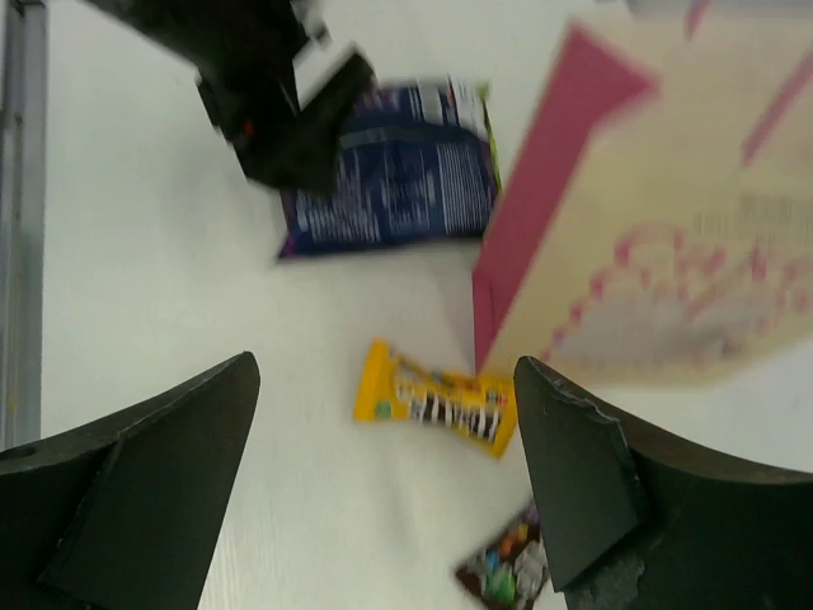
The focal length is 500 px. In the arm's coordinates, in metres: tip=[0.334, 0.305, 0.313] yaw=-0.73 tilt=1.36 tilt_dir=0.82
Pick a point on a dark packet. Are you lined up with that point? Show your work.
Dark packet: at (508, 572)
Going straight down, the gripper lands at: (358, 491)
Error right in the picture ≈ 0.111 m
Error up in the picture ≈ -0.056 m
Picture right, in the arm's axes = (cos(yaw), sin(yaw)) = (cos(-0.73), sin(-0.73)) = (0.745, -0.667)
Picture up, in the arm's axes = (-sin(yaw), cos(yaw)) = (0.667, 0.745)
Move = error right × picture right + error up × picture up = 0.111 × (0.745, -0.667) + (-0.056) × (0.667, 0.745) = (0.045, -0.116) m
Goal = tip + move = (0.334, 0.305) + (0.045, -0.116) = (0.379, 0.189) m
Distance to move = √(0.045² + (-0.116)²) = 0.124 m
Lined up (within 0.02 m)? 0.124 ≥ 0.02, so no
